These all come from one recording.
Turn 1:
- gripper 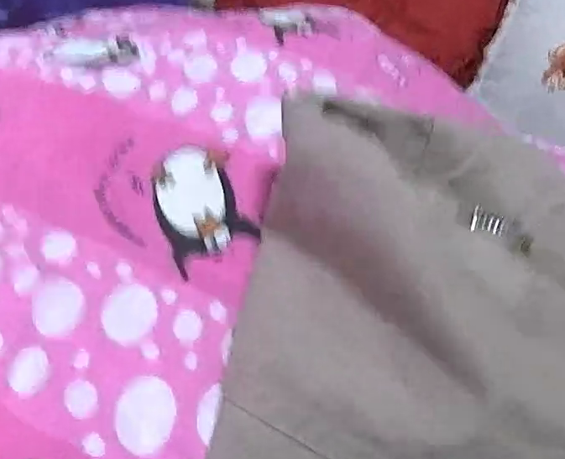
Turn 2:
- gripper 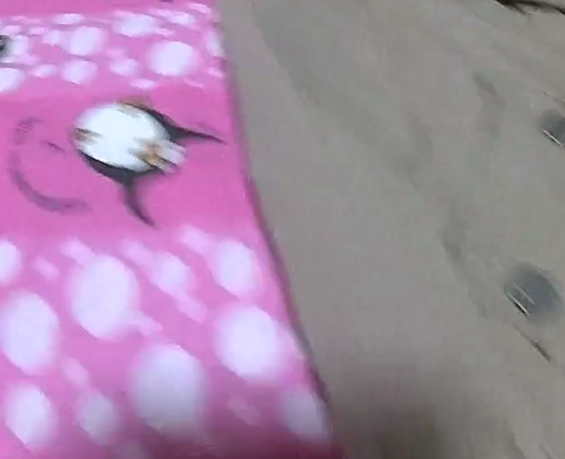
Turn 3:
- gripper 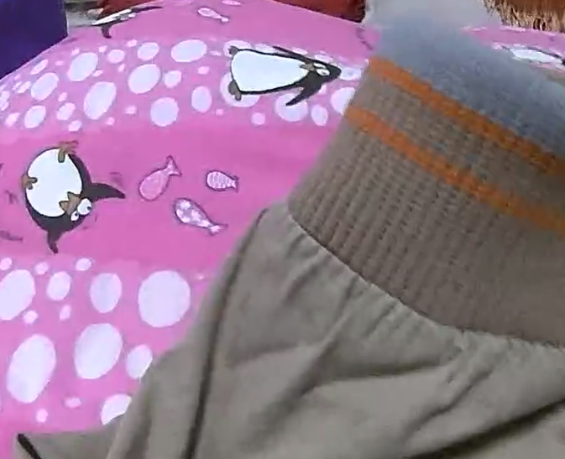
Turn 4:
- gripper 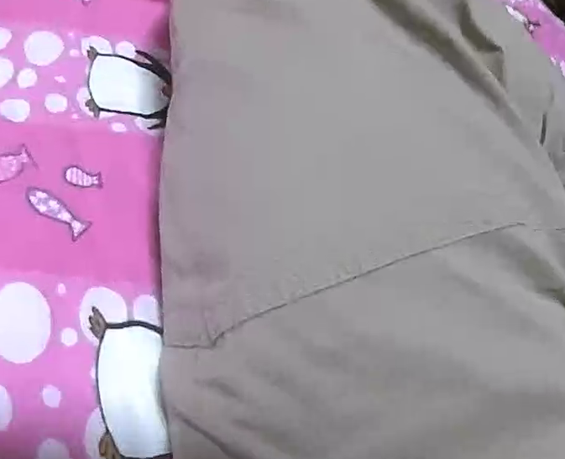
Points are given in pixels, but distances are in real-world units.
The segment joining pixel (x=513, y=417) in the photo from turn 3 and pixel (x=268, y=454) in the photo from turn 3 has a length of 6 cm.
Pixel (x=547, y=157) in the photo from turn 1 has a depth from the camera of 21 cm.
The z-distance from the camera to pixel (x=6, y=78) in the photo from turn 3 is 28 cm.
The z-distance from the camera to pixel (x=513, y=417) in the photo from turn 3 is 11 cm.
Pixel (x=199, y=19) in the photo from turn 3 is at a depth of 27 cm.
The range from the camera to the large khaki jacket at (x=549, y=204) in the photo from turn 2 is 16 cm.
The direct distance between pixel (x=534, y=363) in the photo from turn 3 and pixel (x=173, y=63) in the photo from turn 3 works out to 20 cm.
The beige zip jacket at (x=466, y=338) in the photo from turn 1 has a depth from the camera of 14 cm.
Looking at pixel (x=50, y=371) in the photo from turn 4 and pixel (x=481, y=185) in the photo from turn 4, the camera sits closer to pixel (x=50, y=371) in the photo from turn 4.
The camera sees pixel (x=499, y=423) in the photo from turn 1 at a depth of 13 cm.
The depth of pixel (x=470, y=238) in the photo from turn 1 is 17 cm.
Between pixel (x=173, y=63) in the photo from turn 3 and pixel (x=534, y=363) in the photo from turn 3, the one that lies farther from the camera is pixel (x=173, y=63) in the photo from turn 3.
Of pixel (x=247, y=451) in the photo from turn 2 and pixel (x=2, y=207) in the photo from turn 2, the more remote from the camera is pixel (x=2, y=207) in the photo from turn 2.
